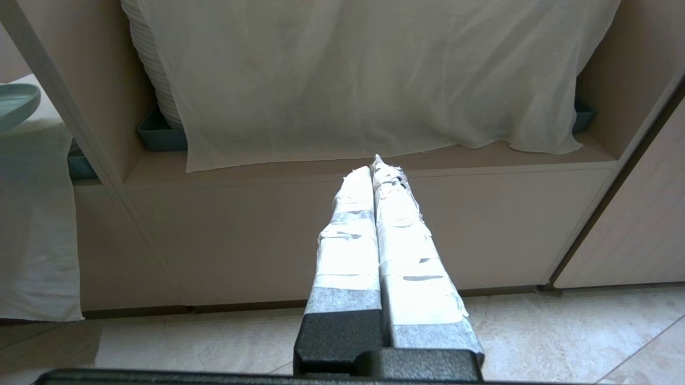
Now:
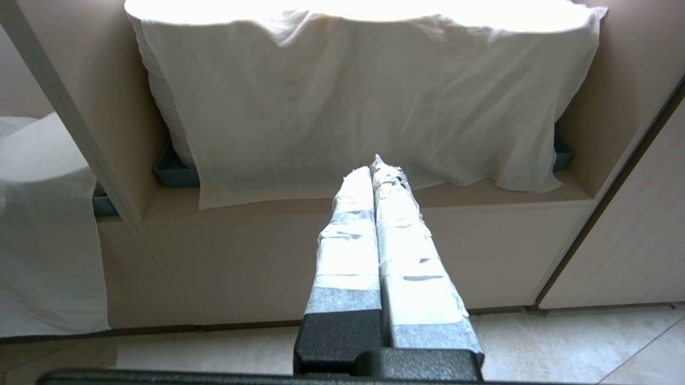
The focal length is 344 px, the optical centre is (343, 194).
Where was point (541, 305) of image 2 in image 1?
[556, 284]
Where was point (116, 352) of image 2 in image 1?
[101, 335]
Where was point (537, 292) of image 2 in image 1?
[552, 269]
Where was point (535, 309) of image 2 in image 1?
[549, 289]
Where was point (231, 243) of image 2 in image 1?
[222, 210]
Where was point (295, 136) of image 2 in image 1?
[291, 91]
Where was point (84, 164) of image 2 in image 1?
[59, 121]
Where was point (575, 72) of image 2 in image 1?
[600, 16]
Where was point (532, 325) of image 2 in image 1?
[546, 306]
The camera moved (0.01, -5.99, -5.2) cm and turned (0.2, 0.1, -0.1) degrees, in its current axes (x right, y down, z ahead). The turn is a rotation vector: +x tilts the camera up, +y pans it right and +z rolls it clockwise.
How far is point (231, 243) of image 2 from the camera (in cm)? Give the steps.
In image 1: (222, 210)
Lens distortion: small
Corrected for the turn = (222, 210) rotated by (-0.2, -0.1, 0.1) degrees = (221, 211)
Shift in y = 211 - 243 = -32 px
Pixels from centre = 211 - 194 = 17 px
Depth = (focal length * move down - pixels from centre * move ahead) / shift = (344 * (-5.99) - 17 * (-5.2)) / (-32) = (-2060.56 - (-88.4)) / (-32) = -1972.16 / (-32) = 61.6 cm
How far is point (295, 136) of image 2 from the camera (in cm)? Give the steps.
In image 1: (291, 91)
Lens distortion: small
Corrected for the turn = (291, 91) rotated by (-0.2, -0.1, 0.1) degrees = (291, 92)
Shift in y = 92 - 136 = -44 px
Pixels from centre = 92 - 194 = -102 px
Depth = (focal length * move down - pixels from centre * move ahead) / shift = (344 * (-5.99) - (-102) * (-5.2)) / (-44) = (-2060.56 - 530.4) / (-44) = -2590.96 / (-44) = 58.9 cm
